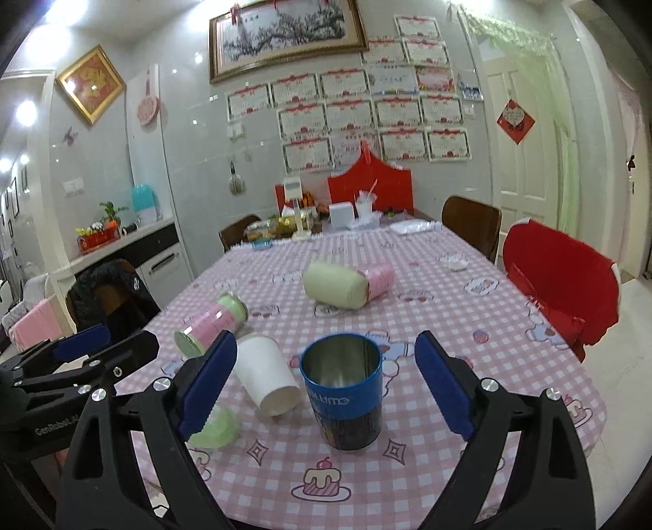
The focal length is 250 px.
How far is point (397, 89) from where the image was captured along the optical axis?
1.093 meters

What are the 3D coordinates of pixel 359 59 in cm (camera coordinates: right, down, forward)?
(19.6, -115.1, 103.8)

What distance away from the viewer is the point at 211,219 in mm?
1469

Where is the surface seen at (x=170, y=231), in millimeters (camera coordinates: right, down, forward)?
(-1013, -232, 1428)

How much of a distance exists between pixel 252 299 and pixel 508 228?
7.704 feet

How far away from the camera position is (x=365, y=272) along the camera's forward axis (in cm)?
45.0

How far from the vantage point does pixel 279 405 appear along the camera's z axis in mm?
247

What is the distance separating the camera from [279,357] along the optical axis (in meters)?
0.285

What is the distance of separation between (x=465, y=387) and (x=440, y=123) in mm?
1491

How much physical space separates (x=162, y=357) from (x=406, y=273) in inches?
20.98

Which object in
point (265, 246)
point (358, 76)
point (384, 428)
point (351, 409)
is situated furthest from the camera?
point (358, 76)

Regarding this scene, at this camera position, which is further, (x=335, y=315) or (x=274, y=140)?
(x=274, y=140)

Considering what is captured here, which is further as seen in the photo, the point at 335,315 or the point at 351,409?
the point at 335,315

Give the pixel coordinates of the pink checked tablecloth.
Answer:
(468, 326)

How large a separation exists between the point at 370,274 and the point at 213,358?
0.379 metres

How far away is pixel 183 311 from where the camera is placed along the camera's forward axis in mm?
524

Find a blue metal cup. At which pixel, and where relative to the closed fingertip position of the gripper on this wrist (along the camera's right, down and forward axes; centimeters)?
(346, 399), offset (1.5, 5.8, 3.2)

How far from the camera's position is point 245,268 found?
2.400 feet

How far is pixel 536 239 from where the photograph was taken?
50.1 cm
